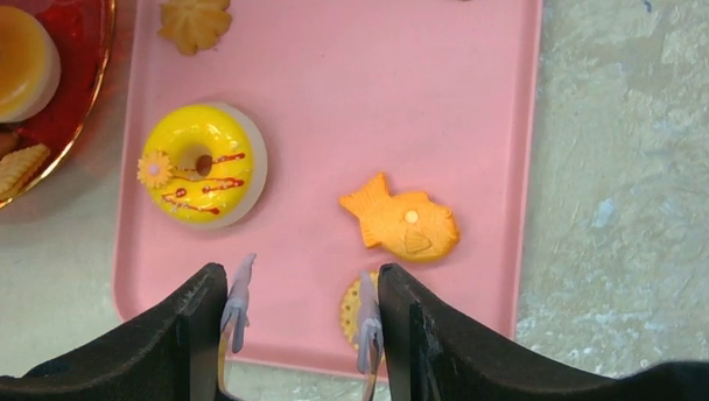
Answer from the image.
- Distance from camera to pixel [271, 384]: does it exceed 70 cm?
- No.
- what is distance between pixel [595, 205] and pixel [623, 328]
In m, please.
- Roughly 0.063 m.
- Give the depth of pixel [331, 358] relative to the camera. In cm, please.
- Roughly 27.4 cm.
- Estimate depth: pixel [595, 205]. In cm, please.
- Roughly 26.8 cm.
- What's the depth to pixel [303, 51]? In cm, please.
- Roughly 28.6 cm.
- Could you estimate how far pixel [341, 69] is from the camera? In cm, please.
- Roughly 28.3 cm.
